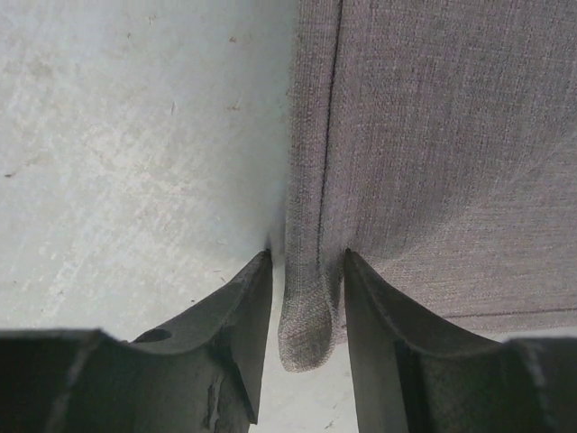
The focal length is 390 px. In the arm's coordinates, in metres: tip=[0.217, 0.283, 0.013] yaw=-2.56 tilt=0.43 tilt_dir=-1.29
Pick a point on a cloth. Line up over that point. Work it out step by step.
Cloth: pixel (491, 113)
Spot straight below the gripper: (306, 260)
Error right in the picture ≈ 0.065 m
Error up in the picture ≈ 0.054 m
Picture right, in the arm's axes = (cos(yaw), sin(yaw)) = (cos(-2.56), sin(-2.56)) = (-0.836, -0.549)
Picture up, in the arm's axes = (-sin(yaw), cos(yaw)) = (0.549, -0.836)
Move = error right · picture right + error up · picture up = 0.065 · (-0.836, -0.549) + 0.054 · (0.549, -0.836) = (-0.025, -0.081) m
Target = tip + move = (0.217, 0.283) + (-0.025, -0.081) = (0.192, 0.202) m
Length of the move = √((-0.025)² + (-0.081)²) = 0.085 m
Lined up already (within 0.02 m)? 0.085 ≥ 0.02, so no
